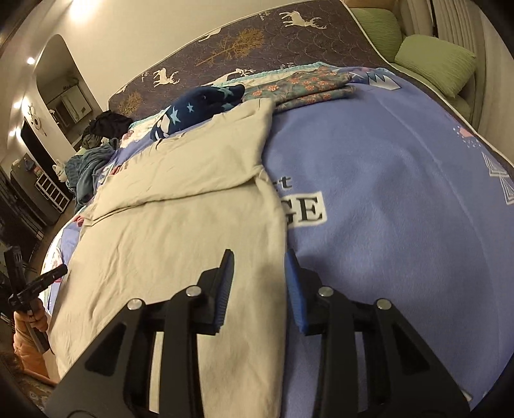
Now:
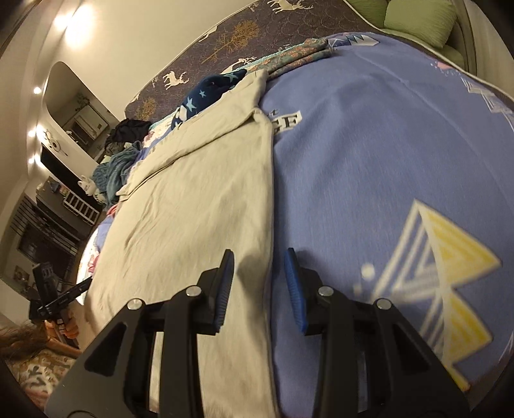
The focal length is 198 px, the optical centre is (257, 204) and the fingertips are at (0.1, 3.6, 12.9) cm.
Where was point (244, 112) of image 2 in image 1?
[242, 165]
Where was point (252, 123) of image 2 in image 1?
[253, 191]
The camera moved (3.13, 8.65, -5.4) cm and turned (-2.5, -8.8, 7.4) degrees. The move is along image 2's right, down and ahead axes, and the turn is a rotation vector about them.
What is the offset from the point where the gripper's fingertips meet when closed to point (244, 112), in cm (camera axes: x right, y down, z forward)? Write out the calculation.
In image 1: (242, 165)
Lens distortion: too large to triangulate
Estimated depth ~ 28.1 cm
Right of the camera ~ -2.0 cm
Down from the camera ~ -14.2 cm
From the fingertips = (right, down, depth) - fingertips = (-2.0, -14.2, 28.1) - (0.1, 3.6, 12.9) = (-2.1, -17.8, 15.2) cm
Between the fingers? no
